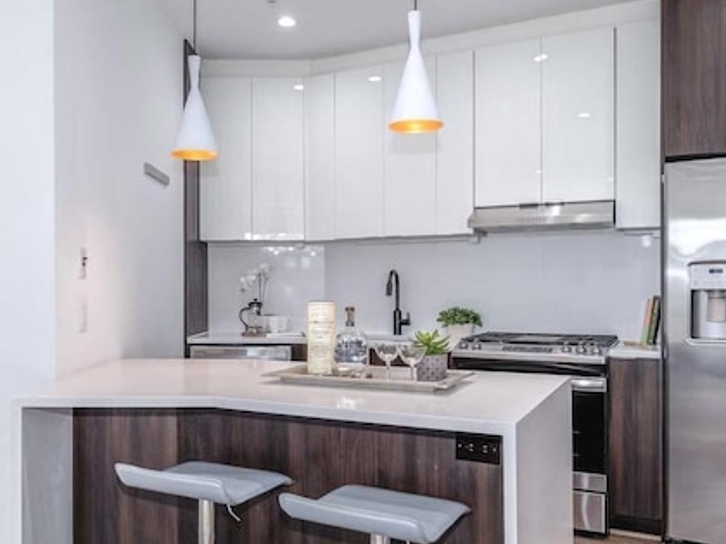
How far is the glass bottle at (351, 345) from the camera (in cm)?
235.9
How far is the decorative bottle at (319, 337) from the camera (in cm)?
230.5
